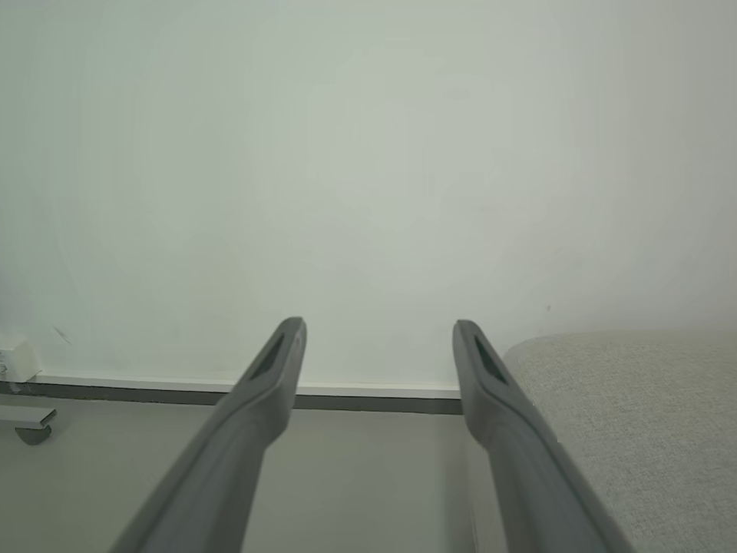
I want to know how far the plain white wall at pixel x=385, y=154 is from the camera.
62.2 centimetres
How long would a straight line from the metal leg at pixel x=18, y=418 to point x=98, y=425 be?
14.2 centimetres
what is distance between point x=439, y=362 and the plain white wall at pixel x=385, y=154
41.0 centimetres
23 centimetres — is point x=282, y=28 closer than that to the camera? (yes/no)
No
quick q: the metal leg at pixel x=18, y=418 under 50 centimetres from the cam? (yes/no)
No
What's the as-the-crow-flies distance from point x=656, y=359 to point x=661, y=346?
3.4 centimetres
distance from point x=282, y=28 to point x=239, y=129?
16.0 centimetres
